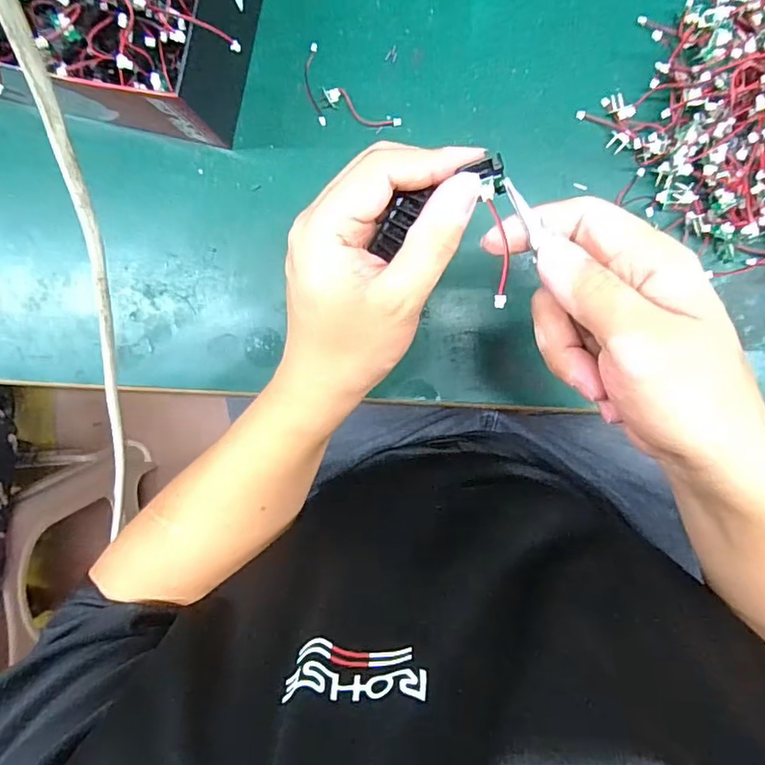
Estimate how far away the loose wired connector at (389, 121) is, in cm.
37.3
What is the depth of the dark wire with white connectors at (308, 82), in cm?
37.4
